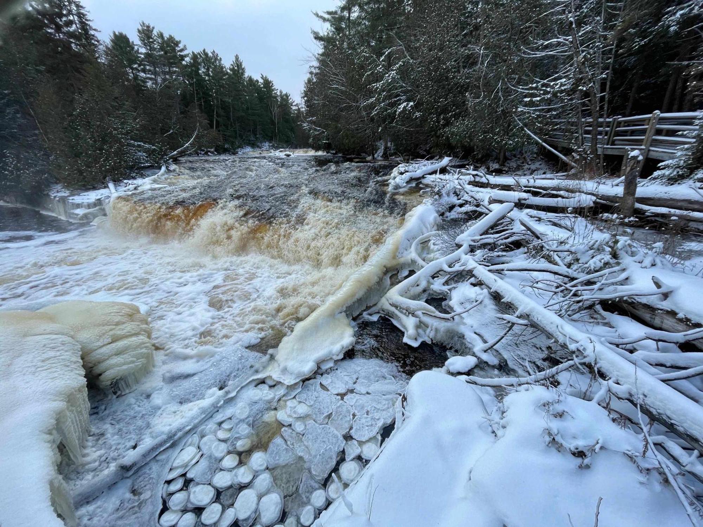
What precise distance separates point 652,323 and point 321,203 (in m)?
6.06

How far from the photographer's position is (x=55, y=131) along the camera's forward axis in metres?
12.3

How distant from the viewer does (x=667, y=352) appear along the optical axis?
1869 mm

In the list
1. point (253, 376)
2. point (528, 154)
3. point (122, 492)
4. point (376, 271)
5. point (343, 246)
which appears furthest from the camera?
point (528, 154)

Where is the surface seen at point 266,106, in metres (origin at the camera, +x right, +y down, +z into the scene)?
(-12.28, -22.56, 37.62)

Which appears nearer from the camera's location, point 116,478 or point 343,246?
point 116,478

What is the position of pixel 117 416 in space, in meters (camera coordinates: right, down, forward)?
(-2.34, 1.53, 2.62)

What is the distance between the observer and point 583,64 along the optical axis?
225 inches

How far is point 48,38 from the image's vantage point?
17.2 m

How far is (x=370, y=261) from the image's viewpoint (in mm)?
4348

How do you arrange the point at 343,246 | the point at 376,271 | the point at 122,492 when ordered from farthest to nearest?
the point at 343,246, the point at 376,271, the point at 122,492

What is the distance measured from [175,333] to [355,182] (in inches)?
253

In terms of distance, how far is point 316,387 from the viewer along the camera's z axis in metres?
2.87

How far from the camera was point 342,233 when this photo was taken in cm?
555

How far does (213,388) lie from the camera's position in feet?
9.66

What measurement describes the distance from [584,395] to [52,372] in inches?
173

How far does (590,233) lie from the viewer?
2873mm

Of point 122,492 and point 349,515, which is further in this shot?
point 122,492

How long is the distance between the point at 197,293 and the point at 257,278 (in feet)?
3.60

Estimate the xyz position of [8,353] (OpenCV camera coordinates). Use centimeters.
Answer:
(-318, 84, 242)

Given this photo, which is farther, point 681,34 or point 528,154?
point 528,154

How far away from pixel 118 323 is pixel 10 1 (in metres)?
27.3

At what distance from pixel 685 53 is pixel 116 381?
13.0m
